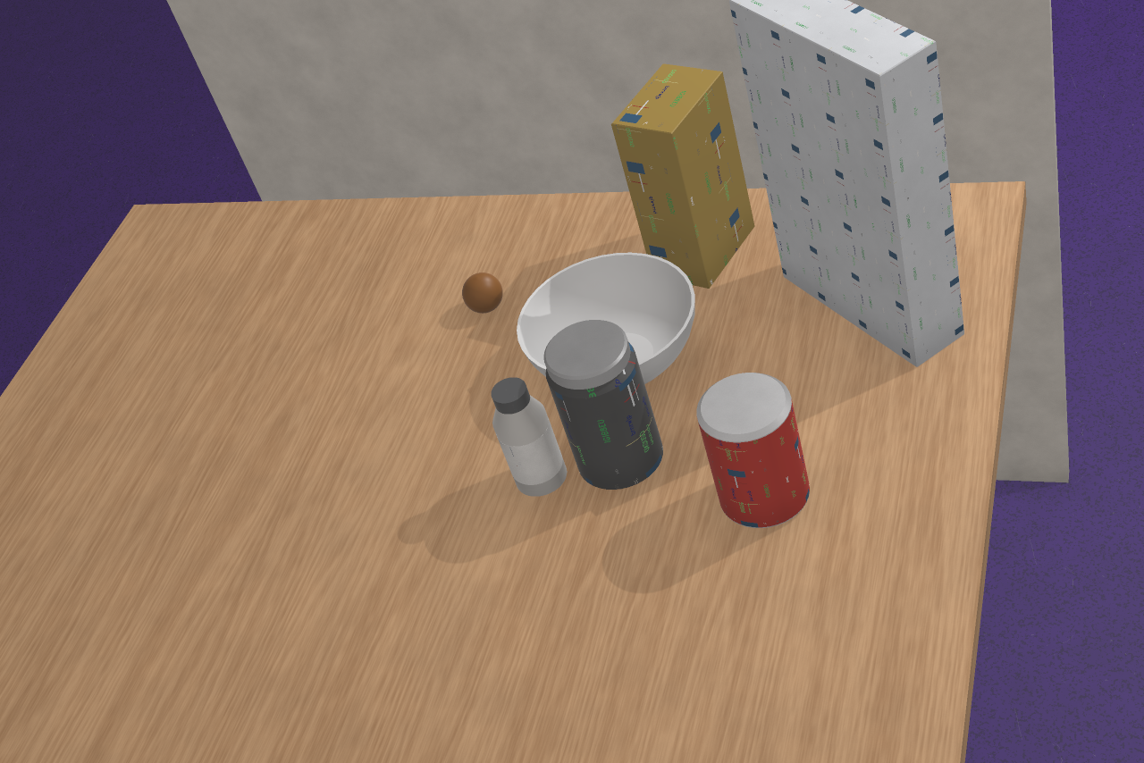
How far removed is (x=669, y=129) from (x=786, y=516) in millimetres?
358

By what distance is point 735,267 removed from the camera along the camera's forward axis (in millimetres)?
1490

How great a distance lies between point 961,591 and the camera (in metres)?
1.163

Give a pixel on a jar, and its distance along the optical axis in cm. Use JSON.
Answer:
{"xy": [603, 404], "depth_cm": 124.5}

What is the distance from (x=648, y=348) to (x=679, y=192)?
14.5cm

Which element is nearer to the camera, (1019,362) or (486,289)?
(486,289)

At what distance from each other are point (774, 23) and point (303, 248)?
2.161 feet

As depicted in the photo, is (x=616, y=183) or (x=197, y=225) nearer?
(x=197, y=225)

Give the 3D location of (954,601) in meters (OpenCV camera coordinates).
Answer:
(0.283, 0.163, 1.159)

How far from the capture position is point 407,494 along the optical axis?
1378 millimetres

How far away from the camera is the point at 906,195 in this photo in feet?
4.001

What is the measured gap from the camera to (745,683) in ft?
3.779

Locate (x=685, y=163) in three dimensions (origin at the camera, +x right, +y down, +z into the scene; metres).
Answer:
(0.100, -0.194, 1.386)

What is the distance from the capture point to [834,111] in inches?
48.00

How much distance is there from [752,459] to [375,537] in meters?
0.354

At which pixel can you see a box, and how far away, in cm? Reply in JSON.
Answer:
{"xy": [855, 165], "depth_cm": 123.7}

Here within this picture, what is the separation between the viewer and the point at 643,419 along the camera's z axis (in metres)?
1.282

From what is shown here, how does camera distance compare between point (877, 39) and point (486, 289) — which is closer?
point (877, 39)

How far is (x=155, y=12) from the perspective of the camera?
3.773 metres
